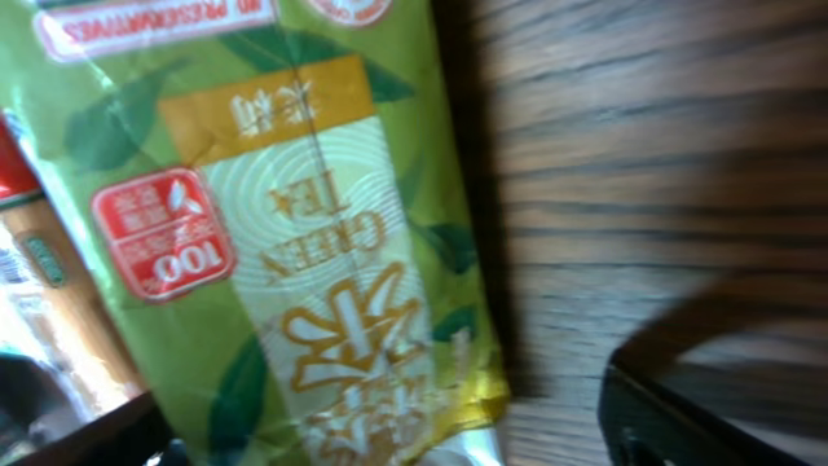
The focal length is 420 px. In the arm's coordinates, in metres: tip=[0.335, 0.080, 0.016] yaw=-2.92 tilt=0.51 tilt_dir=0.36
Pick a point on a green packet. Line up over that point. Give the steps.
Green packet: pixel (237, 140)
Spot straight below the gripper: (409, 385)
Error right in the image ≈ -0.019 m
Error up in the image ≈ 0.059 m
Image right, in the arm's axes = (cos(yaw), sin(yaw)) = (cos(-2.92), sin(-2.92)) = (-0.976, -0.220)
Image up, in the arm's axes = (-sin(yaw), cos(yaw)) = (0.220, -0.976)
Move = error right × image right + error up × image up = -0.019 × (-0.976, -0.220) + 0.059 × (0.220, -0.976) = (0.032, -0.053) m
Target = tip + move = (0.335, 0.080) + (0.032, -0.053) = (0.367, 0.027) m
Distance to move = √(0.032² + (-0.053)²) = 0.062 m
Lined up already (within 0.02 m)? 0.062 ≥ 0.02, so no
